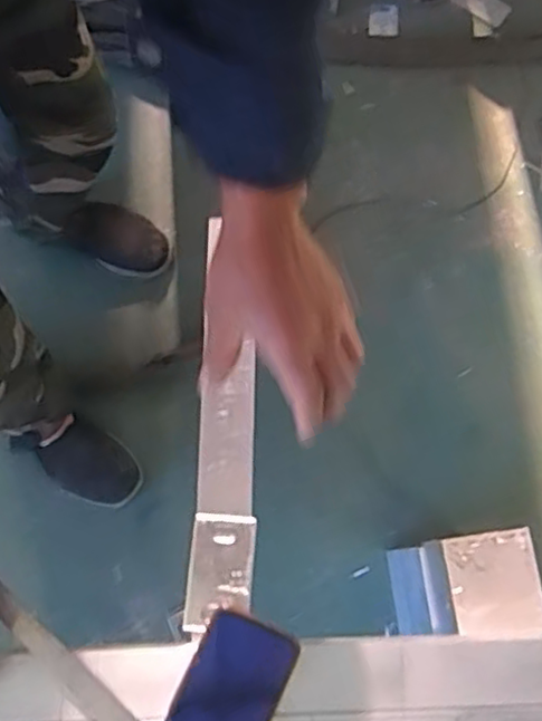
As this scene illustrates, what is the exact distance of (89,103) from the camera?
761 mm

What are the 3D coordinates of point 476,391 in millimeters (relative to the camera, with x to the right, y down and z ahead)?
(325, 47, 1141)

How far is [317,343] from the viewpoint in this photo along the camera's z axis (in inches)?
18.44

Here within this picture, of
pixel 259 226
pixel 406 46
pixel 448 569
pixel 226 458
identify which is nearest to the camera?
pixel 259 226

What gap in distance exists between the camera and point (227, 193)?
44.2 centimetres

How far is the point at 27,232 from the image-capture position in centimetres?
108.8

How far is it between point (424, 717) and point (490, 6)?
3.916 feet

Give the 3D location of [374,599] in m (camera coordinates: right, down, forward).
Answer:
(0.151, 0.343, 1.060)

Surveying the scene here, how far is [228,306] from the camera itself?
46.9 centimetres

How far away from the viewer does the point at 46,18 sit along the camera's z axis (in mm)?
680

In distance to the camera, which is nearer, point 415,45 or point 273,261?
point 273,261

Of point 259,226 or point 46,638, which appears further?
point 46,638

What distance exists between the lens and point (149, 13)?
0.37m

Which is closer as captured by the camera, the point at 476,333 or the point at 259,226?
the point at 259,226

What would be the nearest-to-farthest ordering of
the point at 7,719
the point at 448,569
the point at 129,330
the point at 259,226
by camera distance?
the point at 259,226 < the point at 7,719 < the point at 448,569 < the point at 129,330

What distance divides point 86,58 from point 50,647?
540mm

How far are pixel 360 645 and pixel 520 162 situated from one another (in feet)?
2.97

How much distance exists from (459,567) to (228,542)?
0.879ft

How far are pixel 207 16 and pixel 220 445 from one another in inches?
15.97

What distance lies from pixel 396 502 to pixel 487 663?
0.51 m

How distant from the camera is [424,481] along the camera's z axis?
3.658 feet

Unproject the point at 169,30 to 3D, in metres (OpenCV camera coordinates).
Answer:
(-0.051, -0.168, 0.370)

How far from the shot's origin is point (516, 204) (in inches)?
46.82
